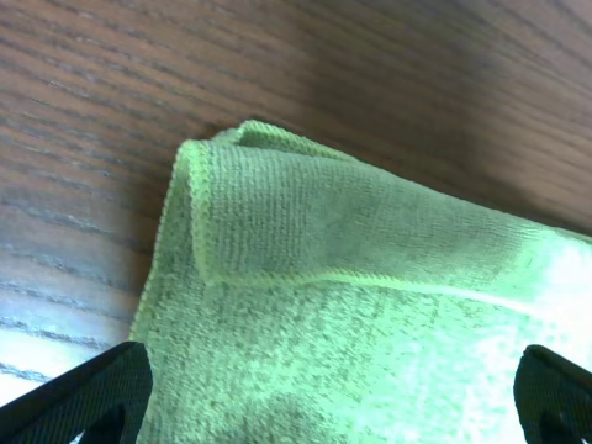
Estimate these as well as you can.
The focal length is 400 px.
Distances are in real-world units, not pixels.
If I drew a straight line from the spot at <233, 131> to the spot at <152, 36>, how long would it be? Answer in a sentence.
=> The 3D distance between the spot at <233, 131> and the spot at <152, 36> comes to 3.7 cm.
If I drew a straight line from the spot at <101, 315> to the spot at <53, 91>, how long would it be? Answer in a sentence.
=> The 3D distance between the spot at <101, 315> and the spot at <53, 91> comes to 6.7 cm.
If I drew a straight line from the spot at <169, 301> to the spot at <100, 38>, how long would it be? Answer in a sentence.
=> The 3D distance between the spot at <169, 301> and the spot at <100, 38> comes to 8.2 cm.
If I'm looking through this camera, how far away is the spot at <549, 175>? Answer in a sentence.
=> Seen from the camera, the spot at <549, 175> lies at a depth of 16.8 cm.
distance from camera to the spot at <152, 36>? Answer in a sentence.
=> The estimated depth of the spot at <152, 36> from the camera is 12.7 cm.
